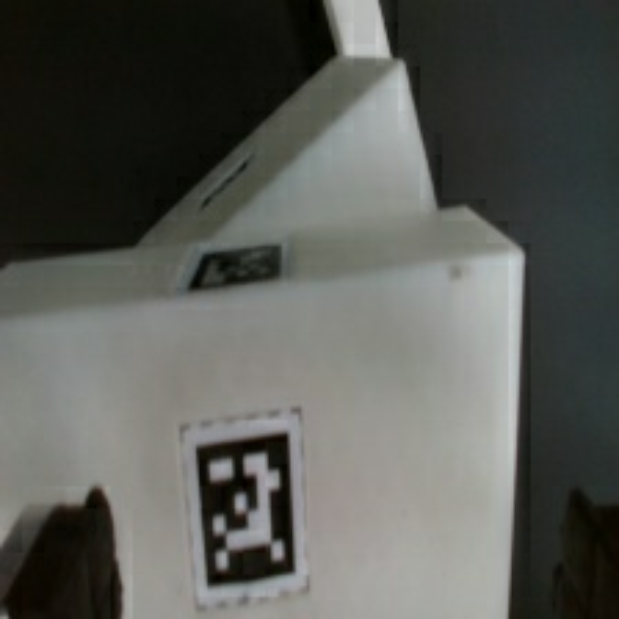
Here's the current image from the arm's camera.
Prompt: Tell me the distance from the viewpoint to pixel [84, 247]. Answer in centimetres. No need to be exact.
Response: 25 cm.

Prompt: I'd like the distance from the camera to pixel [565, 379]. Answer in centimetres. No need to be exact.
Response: 29 cm.

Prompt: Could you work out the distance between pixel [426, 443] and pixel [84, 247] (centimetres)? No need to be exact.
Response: 22 cm.

